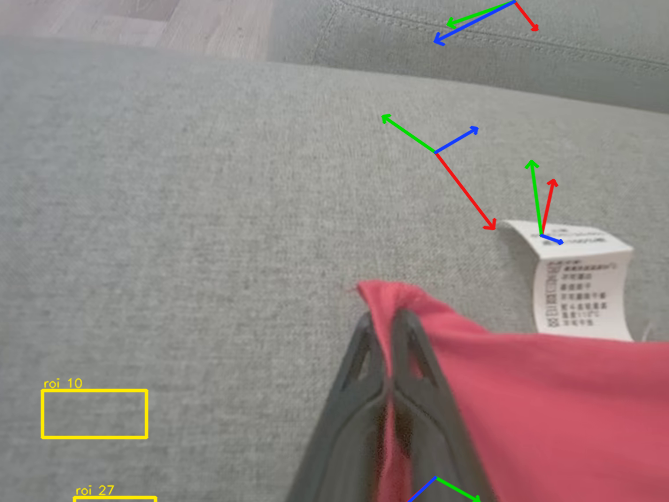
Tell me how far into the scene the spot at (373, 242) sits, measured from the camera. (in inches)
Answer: 5.1 inches
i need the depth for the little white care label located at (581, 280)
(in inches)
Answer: 4.6 inches
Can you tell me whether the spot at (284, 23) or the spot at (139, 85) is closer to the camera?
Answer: the spot at (139, 85)
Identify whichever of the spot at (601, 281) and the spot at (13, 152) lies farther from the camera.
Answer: the spot at (13, 152)
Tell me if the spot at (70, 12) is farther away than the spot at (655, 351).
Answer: yes
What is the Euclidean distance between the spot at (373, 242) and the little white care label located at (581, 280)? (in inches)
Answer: 2.4 inches
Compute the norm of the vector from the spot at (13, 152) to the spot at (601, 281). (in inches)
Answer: 7.3 inches
